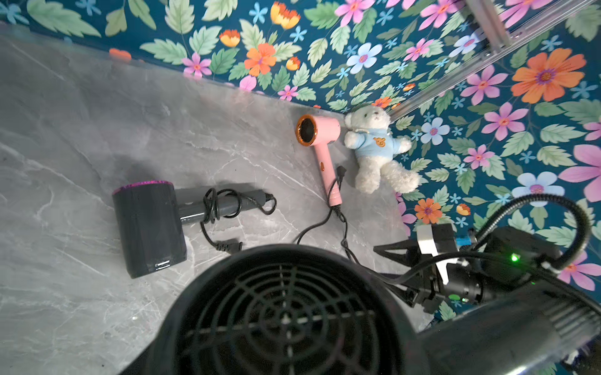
1. Guess how far the spot at pixel 492,52 is from the lens. Measure in m. Roughly is fine. Answer in JSON.
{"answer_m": 0.59}
2. How far from the camera would you say the spot at pixel 520,83 is (m)? Roughly is fine. Answer in JSON.
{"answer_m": 0.58}
3. Out of the spot at pixel 119,33 and the spot at pixel 417,62, which one is the farther away? Answer in JSON.
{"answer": "spot at pixel 417,62"}
4. Checking: how far is the spot at pixel 498,277 from my camera right now (m)? Roughly is fine. Answer in JSON.
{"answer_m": 0.31}
5. Distance of the spot at pixel 530,25 from camera < 0.4 m? Answer in JSON.
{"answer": false}
6. What's the distance to the spot at pixel 455,34 from the camera position (m)? Roughly is fine. Answer in JSON.
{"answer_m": 0.53}
7. Between the spot at pixel 530,25 and the spot at pixel 417,62, what's the distance (m)? Roughly is fine. Answer in JSON.
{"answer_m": 0.26}
